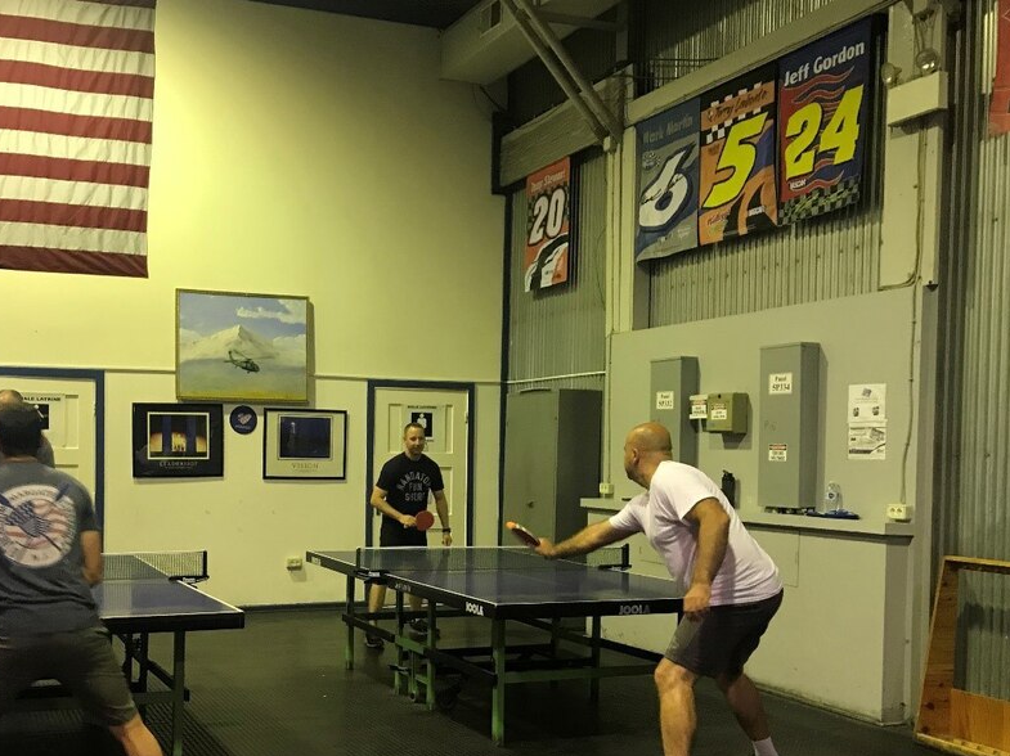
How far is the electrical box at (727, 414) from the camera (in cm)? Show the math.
Endpoints: (706, 414), (750, 414)
Real size: about 29.2 cm
Size in pixels = 750 - 706 = 44 px
Focal length: about 1010 px
Depth = focal length * real size / size in pixels = 1010 * 29.2 / 44 = 670.3 cm
